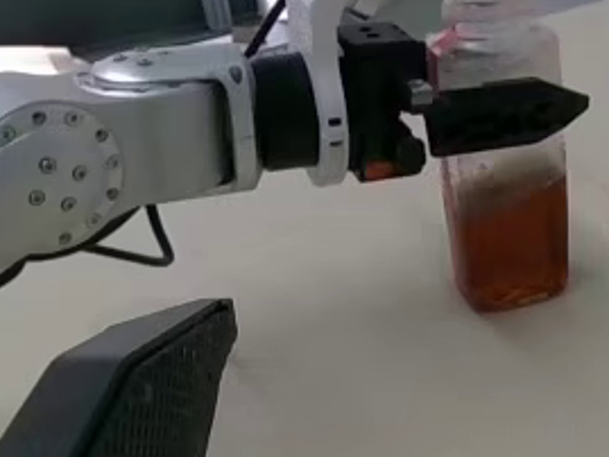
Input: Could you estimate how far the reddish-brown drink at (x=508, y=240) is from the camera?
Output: 0.401 meters
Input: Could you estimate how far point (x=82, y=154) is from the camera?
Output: 0.326 meters
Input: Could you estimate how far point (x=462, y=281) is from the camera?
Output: 0.427 meters
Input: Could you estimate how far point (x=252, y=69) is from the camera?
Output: 0.352 meters
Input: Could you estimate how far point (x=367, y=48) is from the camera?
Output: 0.355 meters
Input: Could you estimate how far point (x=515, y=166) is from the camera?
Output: 0.380 meters
